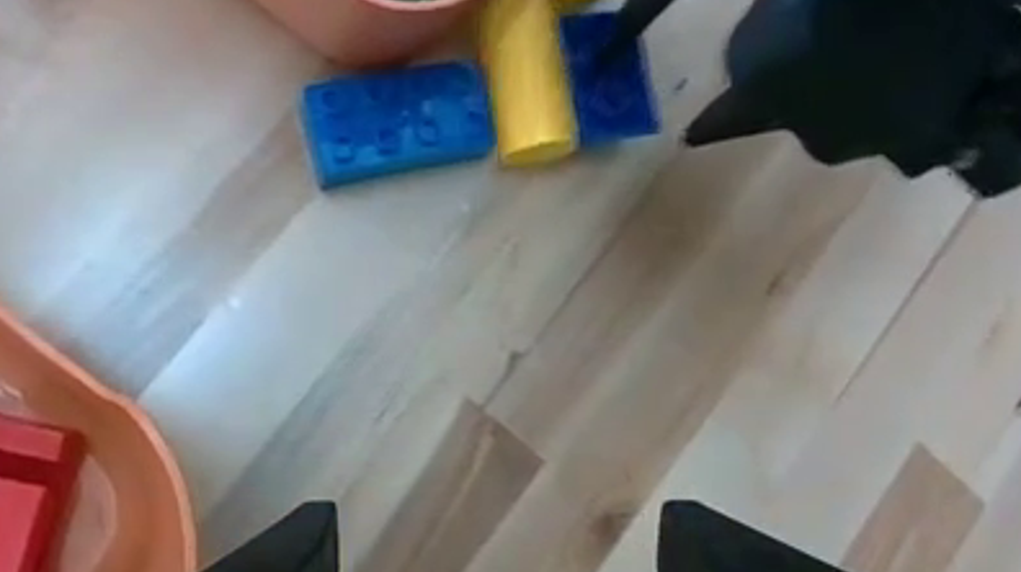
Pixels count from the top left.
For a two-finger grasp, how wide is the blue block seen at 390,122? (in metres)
0.033 metres
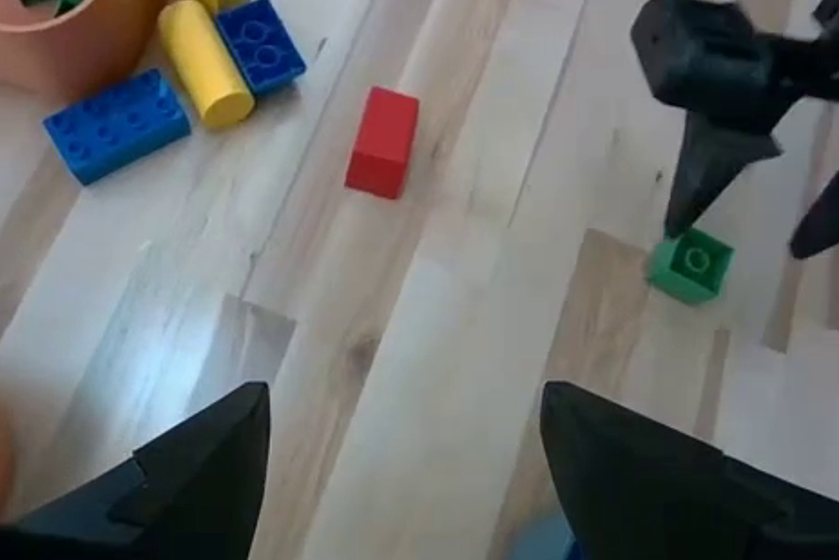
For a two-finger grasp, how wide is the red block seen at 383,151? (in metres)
0.028 metres
